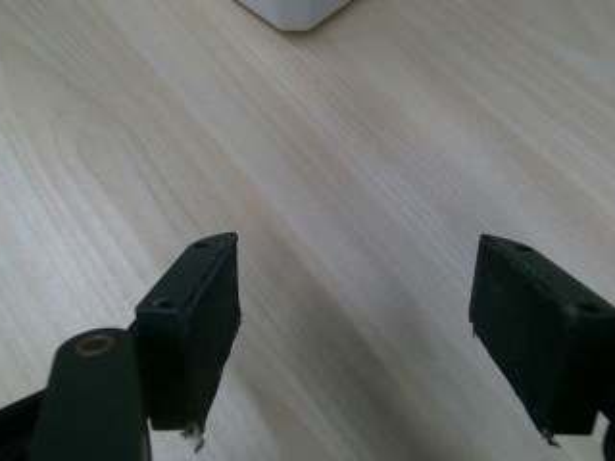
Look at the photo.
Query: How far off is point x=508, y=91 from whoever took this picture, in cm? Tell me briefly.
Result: Point x=508, y=91 is at a depth of 14.9 centimeters.
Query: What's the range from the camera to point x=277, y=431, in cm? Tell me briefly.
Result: Along the camera's viewing axis, point x=277, y=431 is 12.0 centimeters out.
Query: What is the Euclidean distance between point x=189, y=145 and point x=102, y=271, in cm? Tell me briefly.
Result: Straight-line distance, point x=189, y=145 to point x=102, y=271: 5.0 centimeters.
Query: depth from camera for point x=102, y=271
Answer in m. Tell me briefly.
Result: From where the picture was taken, point x=102, y=271 is about 0.132 meters away.
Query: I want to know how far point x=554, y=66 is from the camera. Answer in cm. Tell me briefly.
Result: Along the camera's viewing axis, point x=554, y=66 is 15.2 centimeters out.
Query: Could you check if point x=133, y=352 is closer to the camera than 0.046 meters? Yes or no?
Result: no
